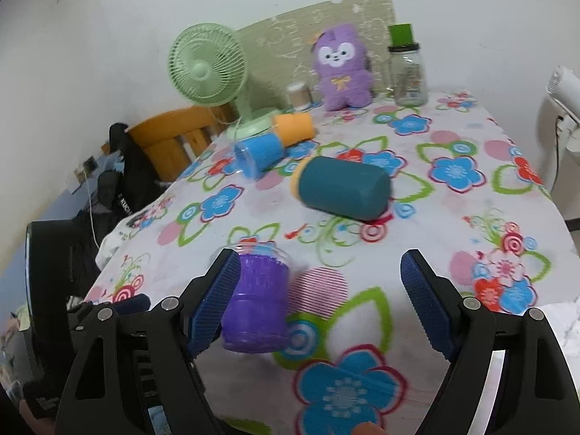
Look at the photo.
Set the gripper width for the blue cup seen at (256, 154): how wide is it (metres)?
0.063 metres.
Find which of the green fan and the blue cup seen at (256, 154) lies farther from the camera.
The green fan.
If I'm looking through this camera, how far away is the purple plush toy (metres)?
0.534 metres.
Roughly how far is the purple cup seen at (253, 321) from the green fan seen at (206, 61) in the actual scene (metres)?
0.537 metres.
